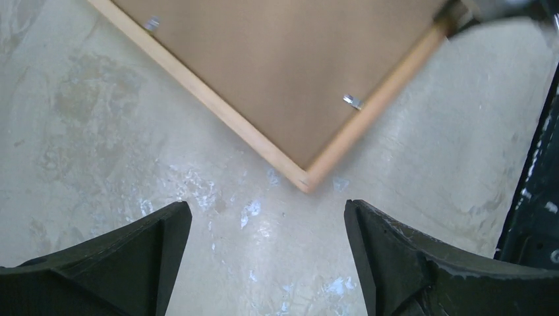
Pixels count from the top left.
distance camera to pixel (x=205, y=170): 293 millimetres.
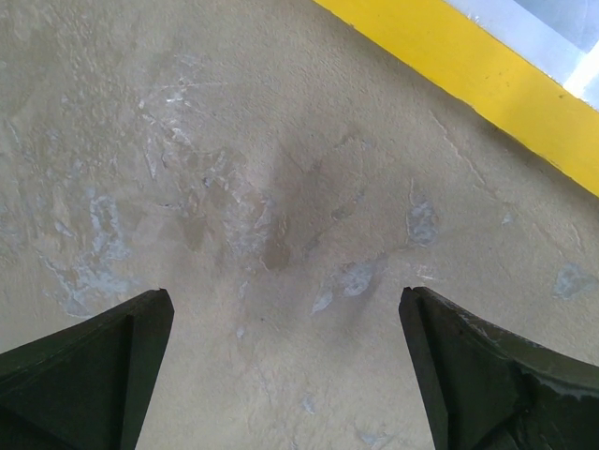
distance camera to pixel (x=282, y=319): 186 millimetres.
